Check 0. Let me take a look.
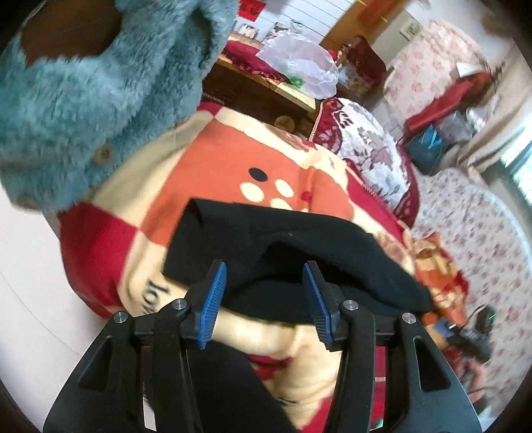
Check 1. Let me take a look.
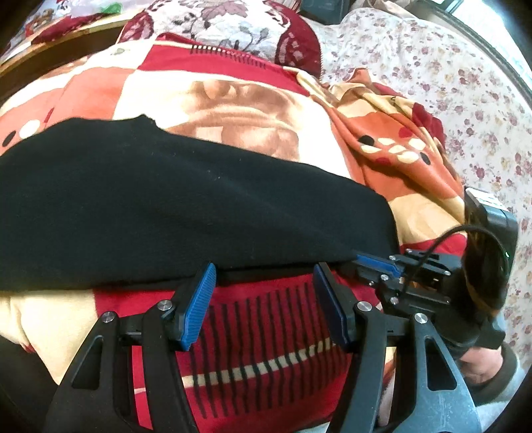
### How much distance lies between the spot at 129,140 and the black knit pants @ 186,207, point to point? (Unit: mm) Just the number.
78

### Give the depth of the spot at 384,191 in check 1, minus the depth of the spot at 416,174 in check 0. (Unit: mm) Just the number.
-524

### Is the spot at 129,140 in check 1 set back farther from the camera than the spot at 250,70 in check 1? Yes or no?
No

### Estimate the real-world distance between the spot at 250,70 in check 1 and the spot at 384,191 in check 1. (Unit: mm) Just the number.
314

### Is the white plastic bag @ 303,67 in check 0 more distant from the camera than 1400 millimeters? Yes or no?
No

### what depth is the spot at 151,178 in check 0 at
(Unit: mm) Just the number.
217

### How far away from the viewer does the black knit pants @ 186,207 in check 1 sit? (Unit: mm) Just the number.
130

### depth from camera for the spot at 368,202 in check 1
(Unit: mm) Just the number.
235

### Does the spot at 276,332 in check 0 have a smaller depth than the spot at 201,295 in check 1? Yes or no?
No

